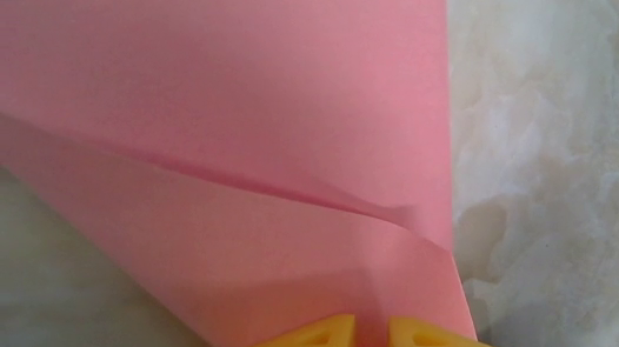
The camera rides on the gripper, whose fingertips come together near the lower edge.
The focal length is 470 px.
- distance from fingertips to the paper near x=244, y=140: 1.9 in
